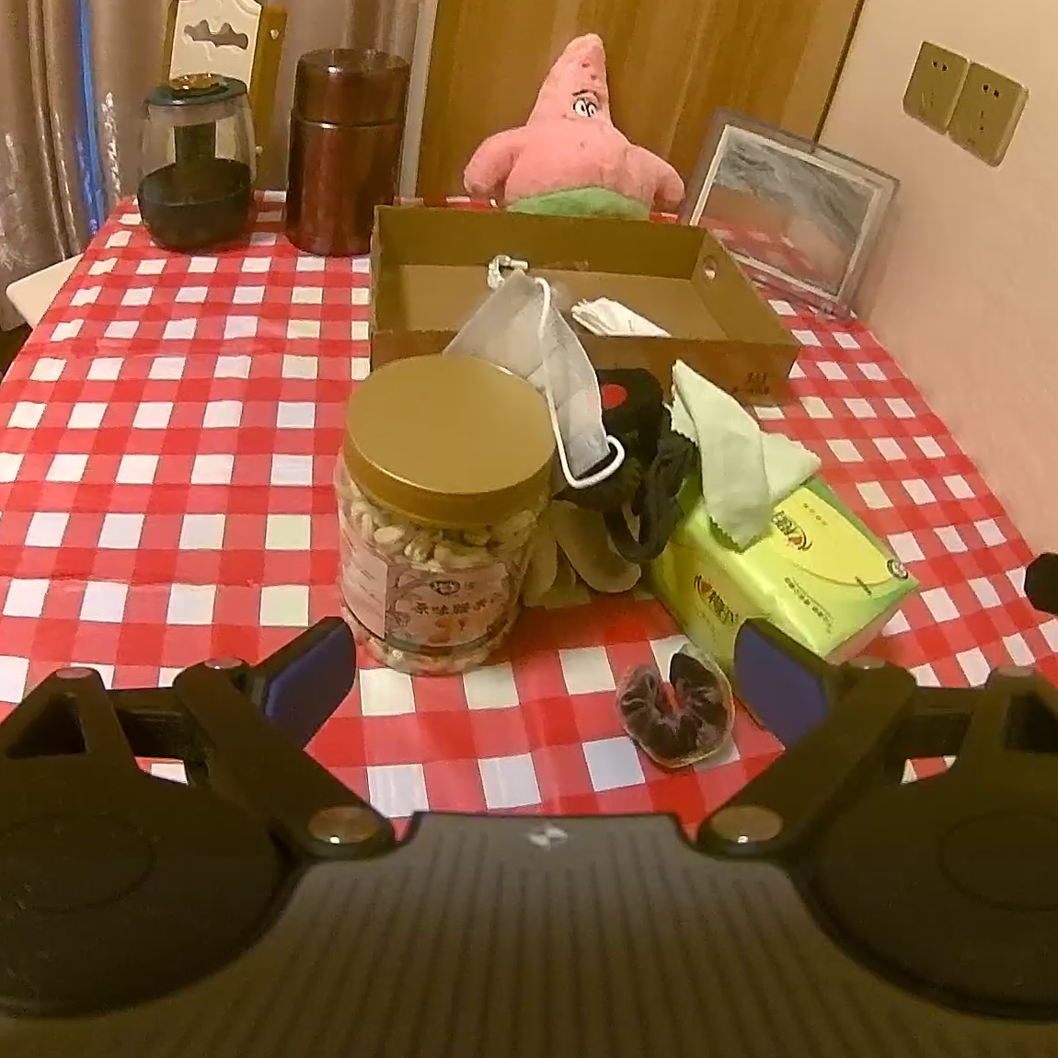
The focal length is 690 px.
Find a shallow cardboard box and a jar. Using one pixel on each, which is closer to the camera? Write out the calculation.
Shallow cardboard box: pixel (673, 275), depth ≈ 69.9 cm
Jar: pixel (443, 470), depth ≈ 27.1 cm
Comparison: 27.1 < 69.9
Answer: jar
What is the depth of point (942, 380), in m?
0.617
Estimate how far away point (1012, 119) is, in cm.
47.8
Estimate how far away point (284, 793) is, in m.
0.063
